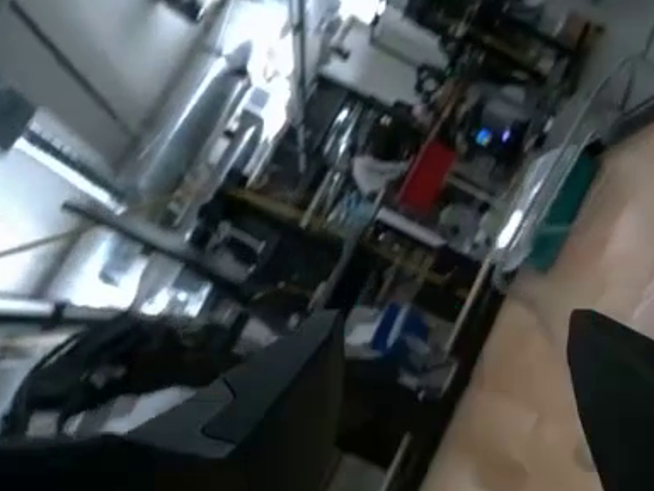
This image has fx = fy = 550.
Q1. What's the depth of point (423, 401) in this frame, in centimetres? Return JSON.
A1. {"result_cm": 68.7}

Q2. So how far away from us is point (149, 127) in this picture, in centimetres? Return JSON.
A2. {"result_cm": 505.1}

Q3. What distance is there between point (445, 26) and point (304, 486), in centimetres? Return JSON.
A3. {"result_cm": 495.9}

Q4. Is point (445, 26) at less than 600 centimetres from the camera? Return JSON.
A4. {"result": true}

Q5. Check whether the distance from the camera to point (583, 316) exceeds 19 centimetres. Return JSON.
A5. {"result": false}

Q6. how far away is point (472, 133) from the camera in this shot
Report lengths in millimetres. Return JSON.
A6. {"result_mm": 4946}

